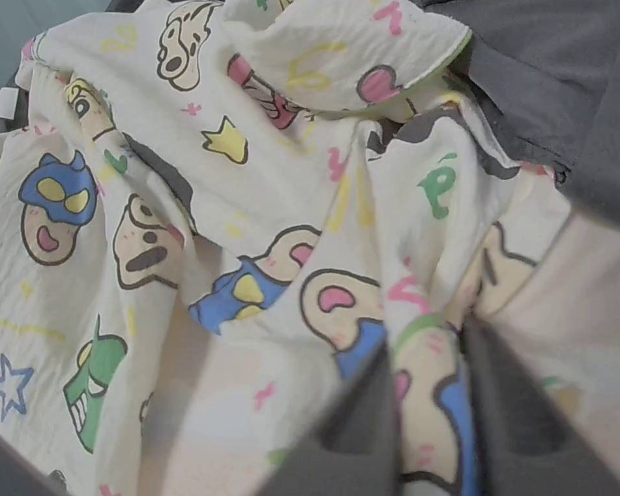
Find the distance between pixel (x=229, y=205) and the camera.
Approximately 12 centimeters.

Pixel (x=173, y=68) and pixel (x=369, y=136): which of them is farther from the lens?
Probably pixel (x=173, y=68).

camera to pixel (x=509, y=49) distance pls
Depth: 8 centimeters.

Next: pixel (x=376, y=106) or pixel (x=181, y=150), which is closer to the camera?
Pixel (x=376, y=106) is in front.

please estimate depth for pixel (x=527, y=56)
The camera is 8 centimeters from pixel (x=527, y=56).

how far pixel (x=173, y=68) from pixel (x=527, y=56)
Estimated: 13 centimeters.

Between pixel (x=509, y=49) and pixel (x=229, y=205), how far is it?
Roughly 11 centimeters in a straight line.

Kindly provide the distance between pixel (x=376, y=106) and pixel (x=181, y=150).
My estimate is 7 centimeters.

